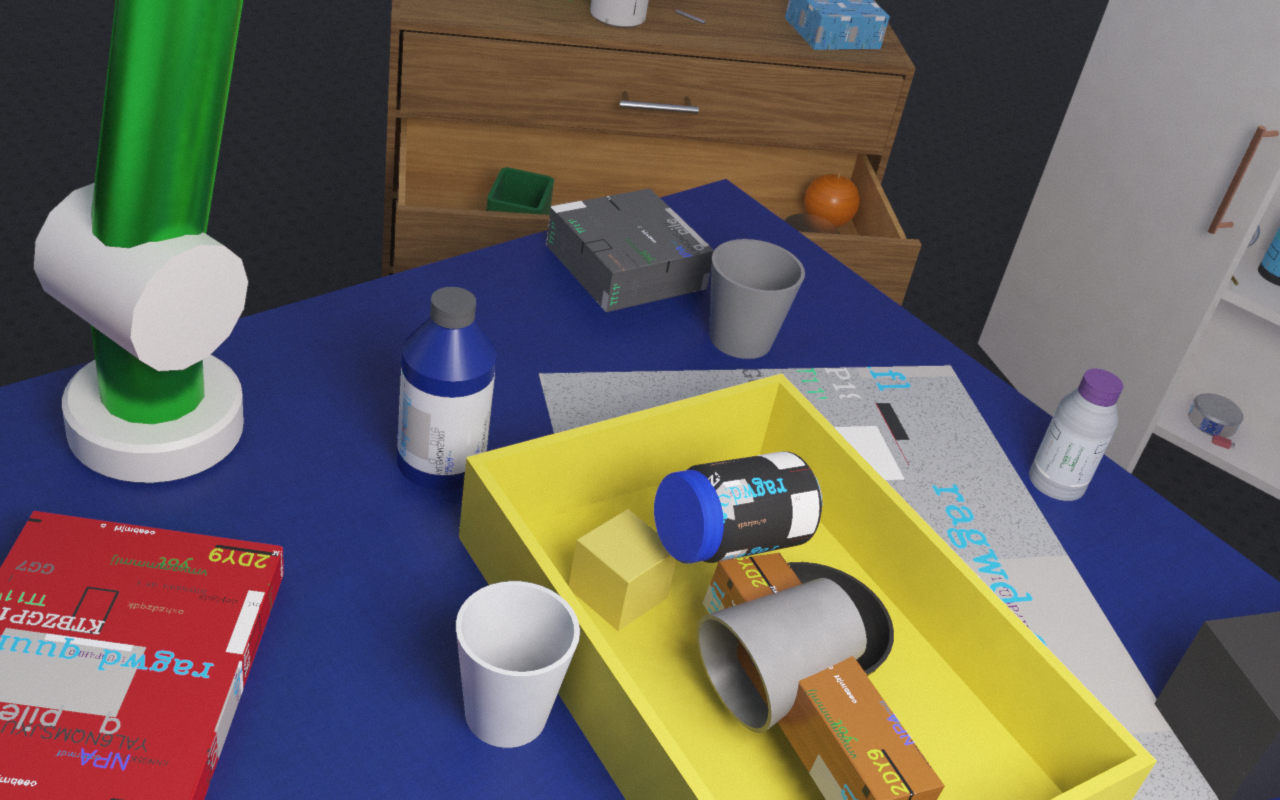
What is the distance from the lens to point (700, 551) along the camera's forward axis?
83.6 cm

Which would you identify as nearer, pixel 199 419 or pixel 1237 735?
pixel 1237 735

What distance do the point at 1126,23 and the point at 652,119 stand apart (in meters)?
0.76

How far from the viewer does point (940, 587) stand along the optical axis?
0.90m

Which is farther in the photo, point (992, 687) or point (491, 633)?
point (992, 687)

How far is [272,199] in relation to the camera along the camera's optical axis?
248.6 cm

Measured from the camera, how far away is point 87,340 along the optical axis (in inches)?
82.81

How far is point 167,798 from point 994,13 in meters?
3.50

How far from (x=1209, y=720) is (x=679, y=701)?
1.113 ft

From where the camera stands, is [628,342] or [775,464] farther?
[628,342]

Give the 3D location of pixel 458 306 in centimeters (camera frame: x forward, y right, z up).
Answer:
(90.5, -12.1, 6.2)

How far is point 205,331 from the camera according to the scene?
89.8 cm

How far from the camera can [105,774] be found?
730 mm

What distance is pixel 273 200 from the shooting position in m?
2.48

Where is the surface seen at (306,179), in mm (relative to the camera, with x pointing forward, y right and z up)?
(2556, -627, 415)

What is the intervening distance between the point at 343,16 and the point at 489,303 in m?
2.18

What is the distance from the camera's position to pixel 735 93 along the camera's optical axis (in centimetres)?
180.6
